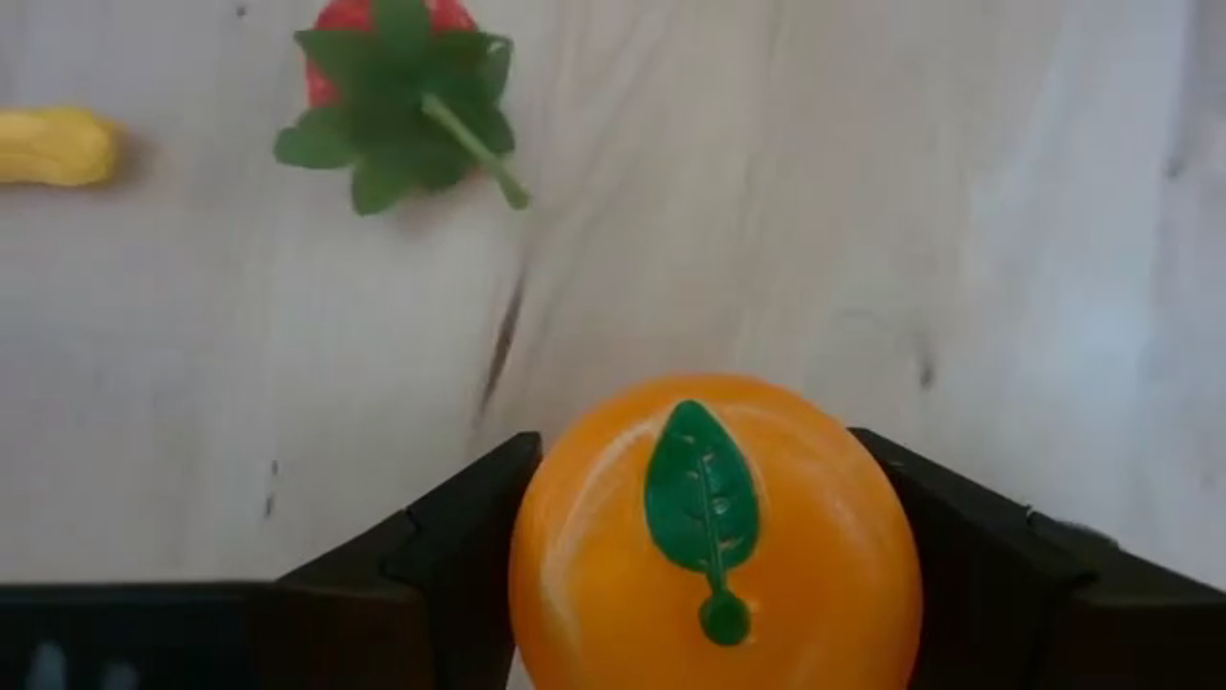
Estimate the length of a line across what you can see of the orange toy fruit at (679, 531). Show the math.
Actual span ≈ 4.6 cm
Edge pixels: (516, 531), (908, 531)
Apparent span = 908 - 516 = 392 px
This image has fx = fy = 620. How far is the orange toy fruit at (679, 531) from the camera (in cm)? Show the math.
Depth = focal length * actual span / apparent span = 620 * 4.6 / 392 = 7.3 cm
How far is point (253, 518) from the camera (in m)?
0.113
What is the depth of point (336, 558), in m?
0.061
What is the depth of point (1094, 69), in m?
0.139
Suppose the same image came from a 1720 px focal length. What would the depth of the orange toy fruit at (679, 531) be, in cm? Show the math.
Depth = focal length * actual span / apparent span = 1720 * 4.6 / 392 = 20.2 cm
